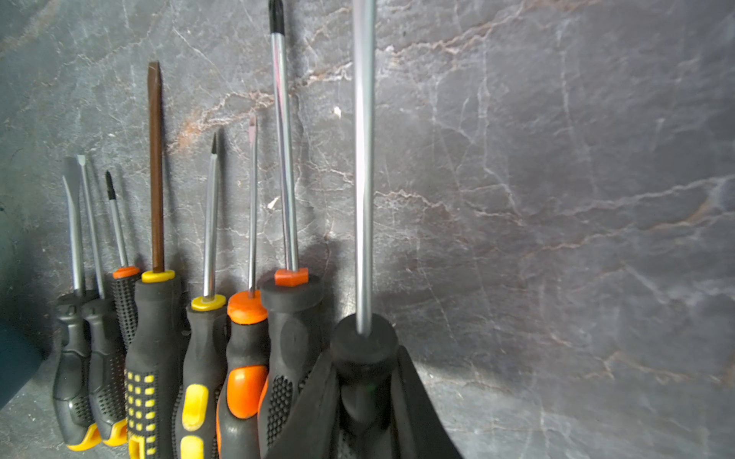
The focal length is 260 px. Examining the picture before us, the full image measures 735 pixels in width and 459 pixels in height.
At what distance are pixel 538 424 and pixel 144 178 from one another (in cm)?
21.0

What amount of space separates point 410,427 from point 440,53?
0.107m

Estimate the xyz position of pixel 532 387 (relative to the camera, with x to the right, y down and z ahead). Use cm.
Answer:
(6.4, 5.7, 9.6)

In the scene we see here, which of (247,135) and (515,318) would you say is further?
(247,135)

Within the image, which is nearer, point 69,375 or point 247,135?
point 247,135

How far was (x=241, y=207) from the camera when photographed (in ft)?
0.402

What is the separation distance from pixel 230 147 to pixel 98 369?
0.136m

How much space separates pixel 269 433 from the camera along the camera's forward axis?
9.6 cm

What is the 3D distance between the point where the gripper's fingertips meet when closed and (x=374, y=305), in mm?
24

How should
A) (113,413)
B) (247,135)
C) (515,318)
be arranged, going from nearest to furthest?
(515,318) < (247,135) < (113,413)

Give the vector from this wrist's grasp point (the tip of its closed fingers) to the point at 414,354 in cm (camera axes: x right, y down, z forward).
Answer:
(2.1, 0.1, 1.2)

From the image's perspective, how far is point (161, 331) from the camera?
0.127 m

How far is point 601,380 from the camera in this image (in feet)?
0.293

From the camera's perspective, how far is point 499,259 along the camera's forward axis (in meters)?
0.094

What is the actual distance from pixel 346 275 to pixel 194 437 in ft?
0.323

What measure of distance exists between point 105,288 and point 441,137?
0.681 feet

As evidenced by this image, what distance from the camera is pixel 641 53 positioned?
76 millimetres

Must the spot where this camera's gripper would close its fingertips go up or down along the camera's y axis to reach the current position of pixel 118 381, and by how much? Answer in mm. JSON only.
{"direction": "down", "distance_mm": 30}

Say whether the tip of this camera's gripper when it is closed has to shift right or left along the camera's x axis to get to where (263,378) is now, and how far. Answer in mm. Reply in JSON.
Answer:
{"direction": "left", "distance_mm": 43}

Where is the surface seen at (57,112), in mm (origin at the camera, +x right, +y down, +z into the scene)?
(-180, -61, 152)

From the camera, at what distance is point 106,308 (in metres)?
0.141

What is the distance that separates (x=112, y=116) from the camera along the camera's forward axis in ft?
0.458

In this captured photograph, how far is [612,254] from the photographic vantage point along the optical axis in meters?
0.084

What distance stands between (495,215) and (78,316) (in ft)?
0.724

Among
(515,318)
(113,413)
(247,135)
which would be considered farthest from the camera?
(113,413)

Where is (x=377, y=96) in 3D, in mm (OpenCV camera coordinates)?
(6, -45, 99)
